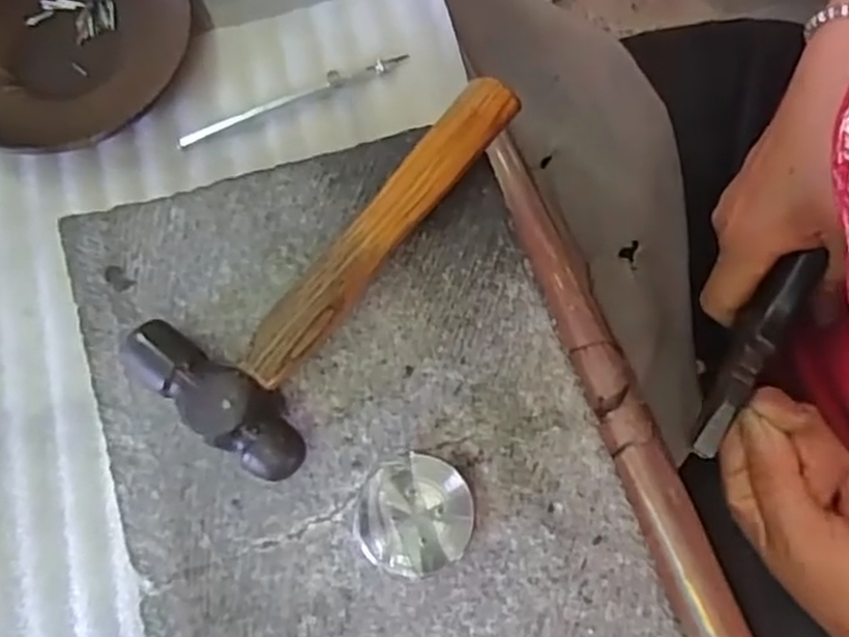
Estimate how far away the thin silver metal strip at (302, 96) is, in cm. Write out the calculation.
Edges: (178, 140), (407, 53)
True size ≈ 11.1 cm
Size in pixels = √((407 - 178)² + (140 - 53)²) = 245 px
Focal length ≈ 750 px
Distance from the camera = focal length · true size / size in pixels = 750 · 11.1 / 245 = 34.0 cm
